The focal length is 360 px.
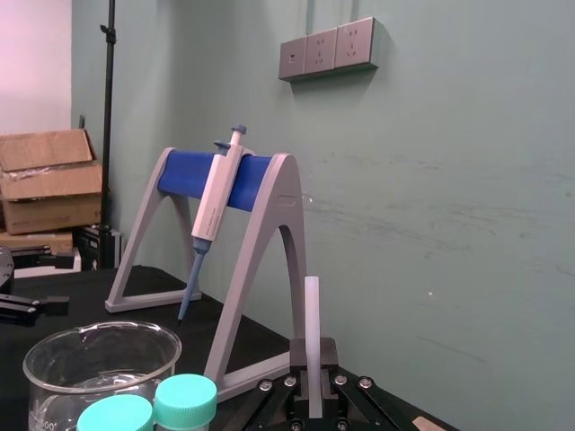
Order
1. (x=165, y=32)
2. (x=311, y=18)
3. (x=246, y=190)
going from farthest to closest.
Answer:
(x=165, y=32) → (x=311, y=18) → (x=246, y=190)

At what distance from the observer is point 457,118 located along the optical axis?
61.9cm

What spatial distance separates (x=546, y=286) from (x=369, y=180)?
0.36 meters

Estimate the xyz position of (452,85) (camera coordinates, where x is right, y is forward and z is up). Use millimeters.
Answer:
(286, 623, 241)

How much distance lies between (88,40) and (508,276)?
7.939ft

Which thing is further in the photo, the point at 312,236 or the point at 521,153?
the point at 312,236

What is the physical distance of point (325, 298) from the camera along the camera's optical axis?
0.84 meters

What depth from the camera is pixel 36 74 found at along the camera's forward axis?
2188mm

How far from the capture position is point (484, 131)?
1.933 ft

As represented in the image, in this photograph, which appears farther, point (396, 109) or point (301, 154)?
point (301, 154)

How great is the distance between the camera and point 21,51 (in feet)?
6.96

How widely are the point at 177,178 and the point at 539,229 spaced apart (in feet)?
1.85

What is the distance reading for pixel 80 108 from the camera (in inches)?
87.30

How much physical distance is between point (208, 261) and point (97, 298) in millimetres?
577

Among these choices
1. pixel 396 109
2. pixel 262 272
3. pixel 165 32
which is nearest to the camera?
pixel 396 109

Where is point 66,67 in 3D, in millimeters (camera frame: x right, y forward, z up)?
(-1464, 2279, 1000)

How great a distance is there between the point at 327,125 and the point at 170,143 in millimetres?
782

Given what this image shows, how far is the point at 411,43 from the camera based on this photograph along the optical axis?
673mm

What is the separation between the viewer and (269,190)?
1.262ft

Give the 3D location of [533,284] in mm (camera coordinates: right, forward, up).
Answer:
(378, 547, -98)

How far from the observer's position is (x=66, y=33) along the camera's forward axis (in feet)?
7.36

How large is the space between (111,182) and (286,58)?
1369mm
